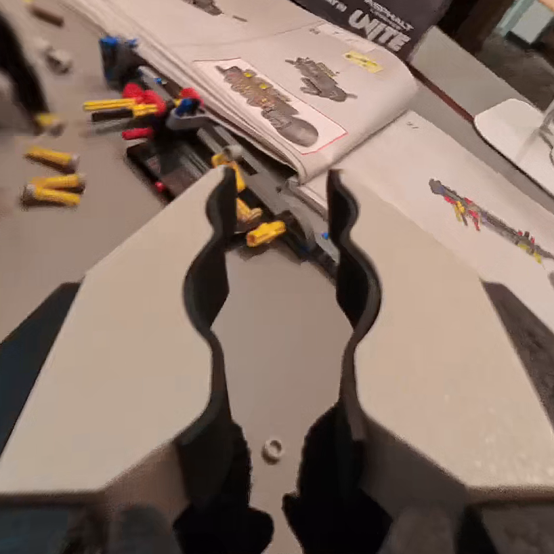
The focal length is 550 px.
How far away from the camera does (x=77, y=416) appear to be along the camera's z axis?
0.074m

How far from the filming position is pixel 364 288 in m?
0.099

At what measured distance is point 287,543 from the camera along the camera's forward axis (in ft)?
0.622

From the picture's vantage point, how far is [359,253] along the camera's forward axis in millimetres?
101

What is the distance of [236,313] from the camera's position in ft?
0.786

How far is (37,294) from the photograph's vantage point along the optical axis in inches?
8.15

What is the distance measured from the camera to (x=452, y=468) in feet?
0.219

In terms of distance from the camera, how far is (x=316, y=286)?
0.890 feet
